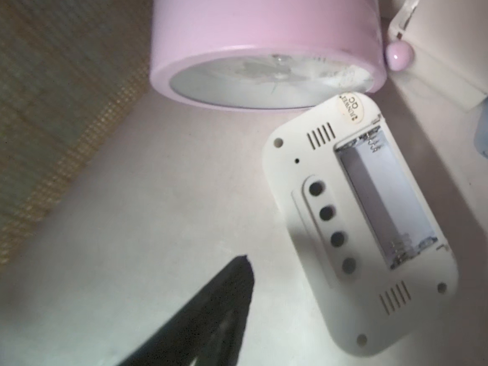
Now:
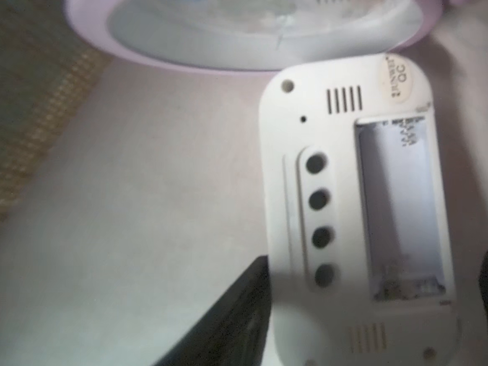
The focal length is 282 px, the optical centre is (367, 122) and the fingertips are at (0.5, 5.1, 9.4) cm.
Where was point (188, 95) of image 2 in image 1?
[198, 124]
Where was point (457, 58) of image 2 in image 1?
[407, 104]
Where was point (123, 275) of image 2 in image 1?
[131, 268]
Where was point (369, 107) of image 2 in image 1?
[339, 134]
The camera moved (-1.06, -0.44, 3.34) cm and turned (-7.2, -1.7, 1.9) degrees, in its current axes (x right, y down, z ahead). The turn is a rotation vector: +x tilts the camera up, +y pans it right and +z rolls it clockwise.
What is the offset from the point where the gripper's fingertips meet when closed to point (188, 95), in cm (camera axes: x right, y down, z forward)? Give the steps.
Match in image 1: (198, 124)
Lens distortion: small
Without the rotation = (198, 124) rotated by (7.2, 1.7, -1.9) degrees = (208, 94)
Shift in x = 208 - 188 = 20 px
Pixels from centre = 208 - 367 = -159 px
Depth = (focal length × move right - pixels from centre × move ahead) / shift = (282 × (-1.06) - (-159) × 3.34) / 20 = (-298.92 - (-531.06)) / 20 = 232.14 / 20 = 11.6 cm
Right of the camera = (x - centre x) × depth / focal length = (188 - 367) × 11.6 / 282 = -7.4 cm
Down from the camera = (y - centre y) × depth / focal length = (95 - 122) × 11.6 / 282 = -1.1 cm
From the fingertips = (right, down, depth) - fingertips = (-7.4, -1.1, 11.6) - (0.5, 5.1, 9.4) = (-7.9, -6.2, 2.2) cm
Between the fingers? no
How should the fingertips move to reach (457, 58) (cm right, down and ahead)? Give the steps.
Match in image 1: (407, 104)
Lens distortion: small
Without the rotation = (407, 104) rotated by (7.2, 1.7, -1.9) degrees = (415, 66)
Shift in x = 415 - 457 = -42 px
Pixels from centre = 415 - 367 = 48 px
Depth = (focal length × move right - pixels from centre × move ahead) / shift = (282 × (-1.06) - 48 × 3.34) / (-42) = (-298.92 - 160.32) / (-42) = -459.24 / (-42) = 10.9 cm
Right of the camera ≈ 3.5 cm
Down from the camera ≈ -2.3 cm
From the fingertips = (right, down, depth) - fingertips = (3.5, -2.3, 10.9) - (0.5, 5.1, 9.4) = (3.0, -7.4, 1.5) cm
Between the fingers? no
